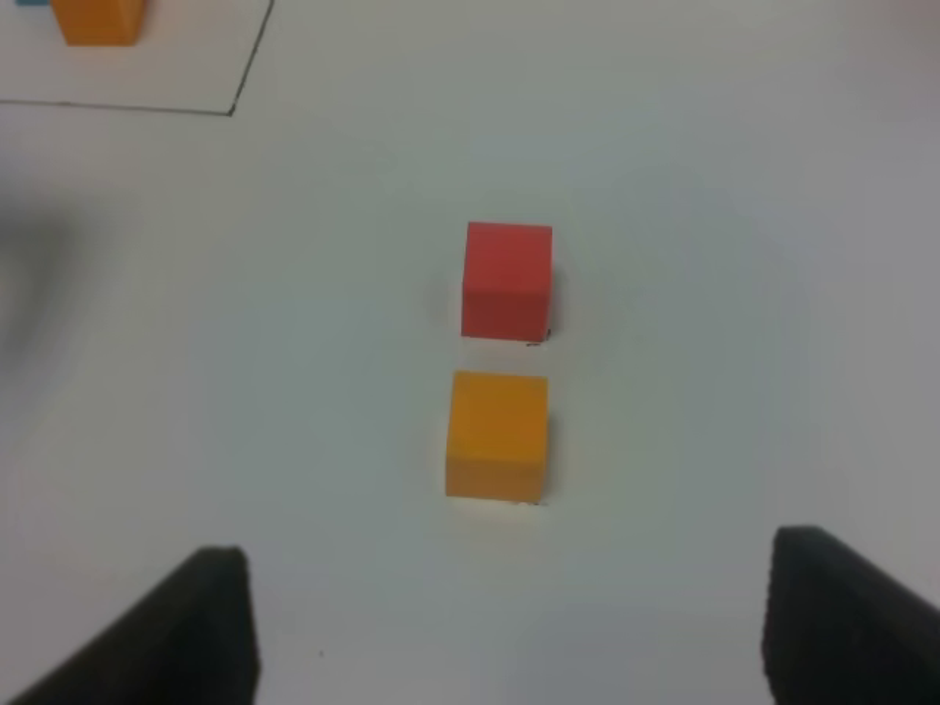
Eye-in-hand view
The real width of the red block seen at 507,265 is roughly 4 cm.
The orange block seen at 497,436 measures 4 cm across.
